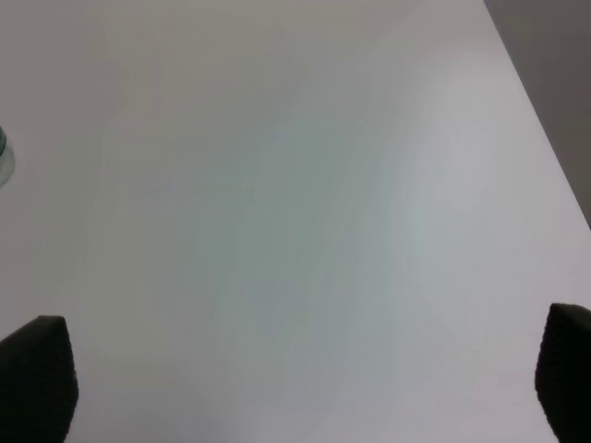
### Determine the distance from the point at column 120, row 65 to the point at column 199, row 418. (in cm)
33.0

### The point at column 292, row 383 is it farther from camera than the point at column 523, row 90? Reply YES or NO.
NO

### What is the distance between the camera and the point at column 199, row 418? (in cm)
33.4

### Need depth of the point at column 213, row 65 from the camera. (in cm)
53.1

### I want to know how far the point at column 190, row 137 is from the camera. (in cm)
47.1

